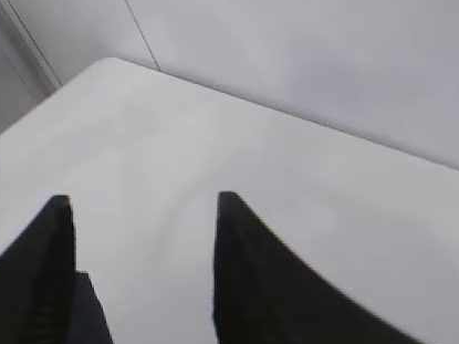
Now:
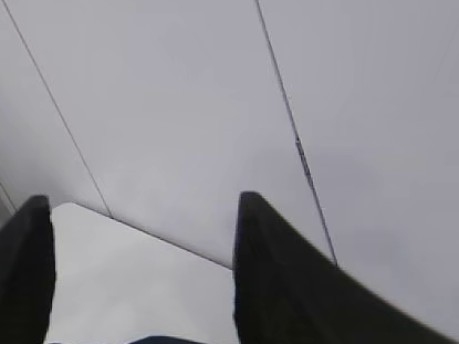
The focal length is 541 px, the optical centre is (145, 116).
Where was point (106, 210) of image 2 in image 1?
[154, 63]
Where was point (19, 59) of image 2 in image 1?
out of view
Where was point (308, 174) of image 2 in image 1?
out of view
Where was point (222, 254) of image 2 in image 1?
[300, 100]
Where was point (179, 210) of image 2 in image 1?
[245, 45]
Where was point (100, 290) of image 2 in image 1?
[144, 148]
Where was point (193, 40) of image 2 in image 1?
out of view
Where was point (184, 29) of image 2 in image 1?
out of view
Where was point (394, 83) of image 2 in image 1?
out of view
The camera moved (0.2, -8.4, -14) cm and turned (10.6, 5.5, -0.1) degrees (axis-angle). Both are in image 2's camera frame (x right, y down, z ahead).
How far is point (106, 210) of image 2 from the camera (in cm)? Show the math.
In image 1: (154, 63)
Lens distortion: small
Without the rotation = (154, 63) rotated by (-10.6, -5.5, 0.1) degrees = (102, 163)
Disparity in y = 163 - 210 = -47 px
Pixels from centre = 163 - 116 = 47 px
Depth = (focal length * move down - pixels from centre * move ahead) / disparity = (541 * (-8.4) - 47 * (-14)) / (-47) = (-4544.4 - (-658)) / (-47) = -3886.4 / (-47) = 82.7 cm
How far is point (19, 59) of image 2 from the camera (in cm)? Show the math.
In image 1: out of view, so can't triangulate
Estimated depth ≈ 71.6 cm
